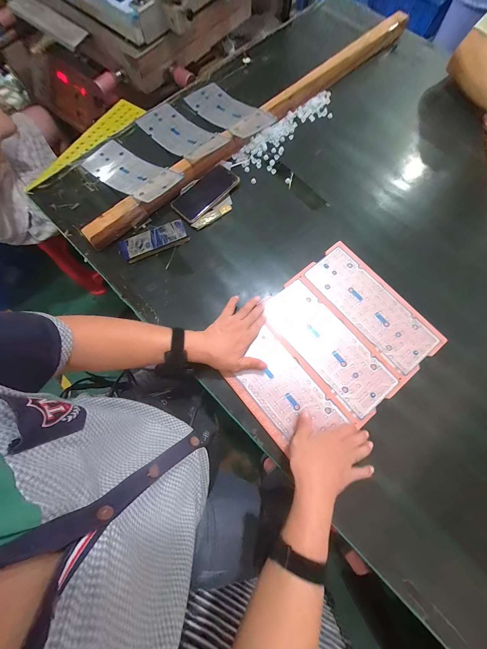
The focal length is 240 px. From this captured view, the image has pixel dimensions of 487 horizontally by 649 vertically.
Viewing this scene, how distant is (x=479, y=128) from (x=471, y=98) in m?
0.089

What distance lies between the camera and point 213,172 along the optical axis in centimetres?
58.9

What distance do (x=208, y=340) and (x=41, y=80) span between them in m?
1.380

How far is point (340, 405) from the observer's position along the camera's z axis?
44.6cm

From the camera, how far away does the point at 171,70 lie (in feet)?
2.443

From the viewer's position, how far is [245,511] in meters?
0.495

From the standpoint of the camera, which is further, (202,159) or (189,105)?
(189,105)

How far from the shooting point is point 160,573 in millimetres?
251

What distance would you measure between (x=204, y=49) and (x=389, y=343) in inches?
40.41

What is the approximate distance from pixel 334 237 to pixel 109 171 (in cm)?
57.1

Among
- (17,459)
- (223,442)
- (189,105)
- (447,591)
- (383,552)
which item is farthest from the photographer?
(223,442)

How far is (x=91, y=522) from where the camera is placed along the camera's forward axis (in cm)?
21.6

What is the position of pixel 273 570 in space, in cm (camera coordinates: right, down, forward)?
(3.6, 29.2, 28.8)

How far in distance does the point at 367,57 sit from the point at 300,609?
1.167 meters

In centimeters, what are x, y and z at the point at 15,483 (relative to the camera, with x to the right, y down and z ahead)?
(-16.9, 11.8, 18.0)

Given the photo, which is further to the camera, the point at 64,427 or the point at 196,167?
the point at 196,167

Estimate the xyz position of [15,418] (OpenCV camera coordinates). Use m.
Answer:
(-0.191, 0.078, 0.202)

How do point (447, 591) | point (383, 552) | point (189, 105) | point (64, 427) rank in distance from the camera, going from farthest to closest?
point (189, 105) > point (383, 552) > point (447, 591) > point (64, 427)

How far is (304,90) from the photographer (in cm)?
63.9

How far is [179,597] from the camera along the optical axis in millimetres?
249

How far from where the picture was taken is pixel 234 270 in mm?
526

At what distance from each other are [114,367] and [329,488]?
354 mm
